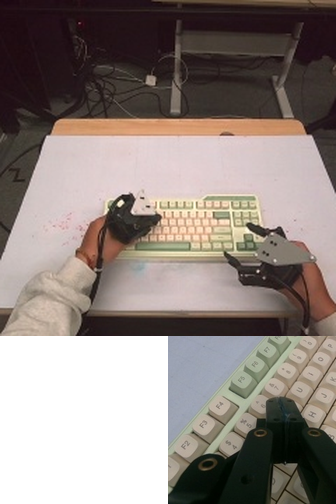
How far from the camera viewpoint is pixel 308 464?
0.230ft

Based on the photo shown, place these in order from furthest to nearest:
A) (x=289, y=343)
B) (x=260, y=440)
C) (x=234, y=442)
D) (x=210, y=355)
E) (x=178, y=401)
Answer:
(x=210, y=355)
(x=178, y=401)
(x=289, y=343)
(x=234, y=442)
(x=260, y=440)

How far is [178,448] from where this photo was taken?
11.5cm

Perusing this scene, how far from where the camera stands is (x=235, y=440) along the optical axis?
4.41 inches

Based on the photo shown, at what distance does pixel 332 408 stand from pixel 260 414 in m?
0.057

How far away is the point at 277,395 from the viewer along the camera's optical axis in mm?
122

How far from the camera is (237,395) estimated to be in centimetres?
13.5

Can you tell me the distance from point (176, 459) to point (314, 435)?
0.311 feet

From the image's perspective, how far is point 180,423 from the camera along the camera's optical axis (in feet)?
0.568

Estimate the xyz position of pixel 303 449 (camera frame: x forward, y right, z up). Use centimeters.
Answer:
(7.1, 2.5, -1.4)

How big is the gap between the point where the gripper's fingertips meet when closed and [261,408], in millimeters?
17

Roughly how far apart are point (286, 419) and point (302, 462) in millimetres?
24

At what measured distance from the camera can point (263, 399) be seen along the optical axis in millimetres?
120

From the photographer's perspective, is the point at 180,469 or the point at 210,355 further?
the point at 210,355

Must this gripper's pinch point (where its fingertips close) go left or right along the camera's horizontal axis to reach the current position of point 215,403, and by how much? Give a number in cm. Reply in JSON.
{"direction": "left", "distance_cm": 4.6}

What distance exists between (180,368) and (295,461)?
0.639 ft

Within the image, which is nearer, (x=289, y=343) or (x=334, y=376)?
(x=334, y=376)

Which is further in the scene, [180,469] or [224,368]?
[224,368]

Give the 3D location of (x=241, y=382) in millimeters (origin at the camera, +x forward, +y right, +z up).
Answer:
(128, -8, 31)

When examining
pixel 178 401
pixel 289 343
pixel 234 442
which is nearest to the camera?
pixel 234 442

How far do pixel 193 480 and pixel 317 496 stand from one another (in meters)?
0.048

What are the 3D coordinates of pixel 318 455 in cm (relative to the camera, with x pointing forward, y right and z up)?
(5.7, 2.6, -1.4)

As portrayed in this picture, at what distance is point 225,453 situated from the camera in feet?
0.363

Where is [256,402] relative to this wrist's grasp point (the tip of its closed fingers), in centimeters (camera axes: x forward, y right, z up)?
(1.4, -1.4, 0.9)

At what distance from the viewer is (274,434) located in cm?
8.1

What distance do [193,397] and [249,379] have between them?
0.283 feet

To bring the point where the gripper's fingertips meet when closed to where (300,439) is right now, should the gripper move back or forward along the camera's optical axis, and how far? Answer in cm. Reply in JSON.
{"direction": "back", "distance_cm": 3.2}
